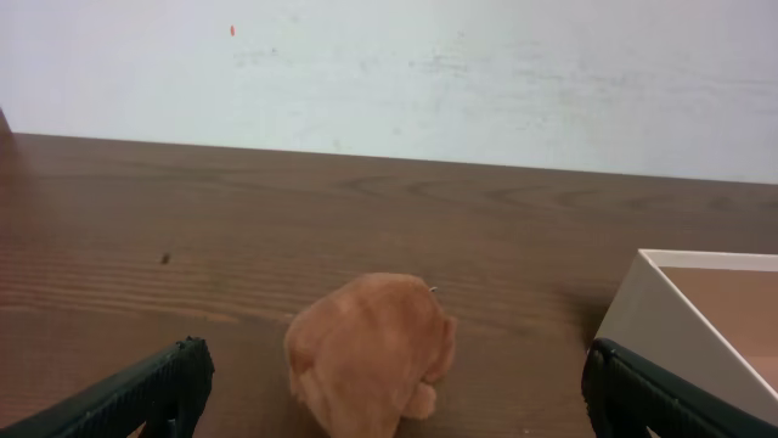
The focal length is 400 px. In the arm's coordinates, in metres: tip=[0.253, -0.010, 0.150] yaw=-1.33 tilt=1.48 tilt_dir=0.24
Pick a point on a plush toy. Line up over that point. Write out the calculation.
Plush toy: pixel (370, 353)
Where the gripper would land: below the image
Error right in the image ≈ -0.002 m
Error up in the image ≈ 0.079 m
Image right, in the arm's axes = (cos(yaw), sin(yaw)) = (cos(-1.33), sin(-1.33)) = (0.238, -0.971)
Image up, in the arm's axes = (-sin(yaw), cos(yaw)) = (0.971, 0.238)
Move = error right × image right + error up × image up = -0.002 × (0.238, -0.971) + 0.079 × (0.971, 0.238) = (0.076, 0.021) m
New position = tip + move = (0.253, -0.010) + (0.076, 0.021) = (0.329, 0.011) m
Distance to move = √(0.076² + 0.021²) = 0.079 m
Lined up before the move (within 0.02 m)? 0.079 ≥ 0.02, so no
